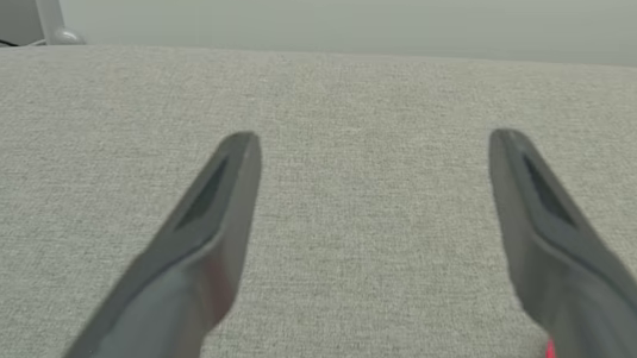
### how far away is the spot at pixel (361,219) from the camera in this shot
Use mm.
approx. 301 millimeters

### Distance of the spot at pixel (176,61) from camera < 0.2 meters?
no

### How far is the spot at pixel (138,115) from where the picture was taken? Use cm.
approx. 37.4 centimeters

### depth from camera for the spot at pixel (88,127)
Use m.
approx. 0.364 meters

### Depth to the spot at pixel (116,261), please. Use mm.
approx. 282 millimeters

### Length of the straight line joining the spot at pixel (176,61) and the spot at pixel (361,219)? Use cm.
approx. 22.5 centimeters

